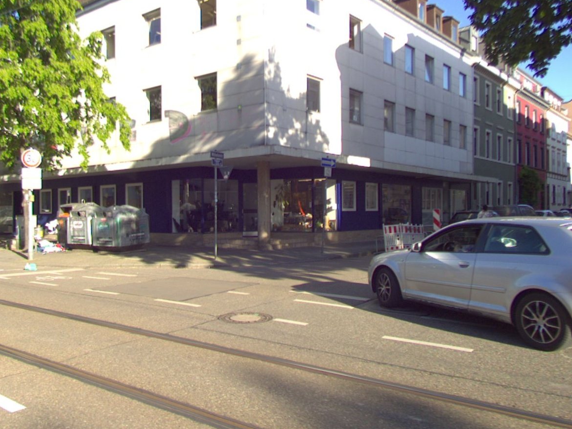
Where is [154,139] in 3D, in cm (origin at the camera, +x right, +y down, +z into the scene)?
(-564, -313, 2042)

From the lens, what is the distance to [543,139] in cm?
4988

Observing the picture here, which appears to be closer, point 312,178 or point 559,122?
point 312,178

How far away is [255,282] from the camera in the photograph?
10498mm

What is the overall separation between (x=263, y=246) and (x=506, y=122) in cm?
2971

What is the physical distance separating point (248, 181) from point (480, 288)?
15.0m

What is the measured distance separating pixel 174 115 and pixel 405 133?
1270cm

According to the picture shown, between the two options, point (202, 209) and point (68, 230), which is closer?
point (68, 230)

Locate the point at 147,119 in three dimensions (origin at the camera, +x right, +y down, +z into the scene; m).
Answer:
(-6.17, -4.13, 21.10)

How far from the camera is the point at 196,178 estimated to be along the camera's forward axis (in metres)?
19.2

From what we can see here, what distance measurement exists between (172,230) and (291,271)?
8729mm

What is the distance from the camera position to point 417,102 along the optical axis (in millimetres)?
27625

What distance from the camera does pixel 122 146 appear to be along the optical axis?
1772 cm

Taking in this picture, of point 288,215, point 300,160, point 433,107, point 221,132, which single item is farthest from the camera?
point 433,107

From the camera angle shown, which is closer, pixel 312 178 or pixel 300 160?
pixel 300 160

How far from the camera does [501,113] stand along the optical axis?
1553 inches

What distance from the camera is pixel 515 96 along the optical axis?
1669 inches

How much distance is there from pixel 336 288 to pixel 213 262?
5770 millimetres

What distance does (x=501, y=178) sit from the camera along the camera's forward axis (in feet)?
128

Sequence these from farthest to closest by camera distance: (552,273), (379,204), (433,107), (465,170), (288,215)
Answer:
(465,170) → (433,107) → (379,204) → (288,215) → (552,273)

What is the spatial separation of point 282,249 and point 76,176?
10.0m

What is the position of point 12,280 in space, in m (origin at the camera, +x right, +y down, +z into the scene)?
(-6.40, 1.51, 10.75)

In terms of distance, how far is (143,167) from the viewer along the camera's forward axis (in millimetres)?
18587
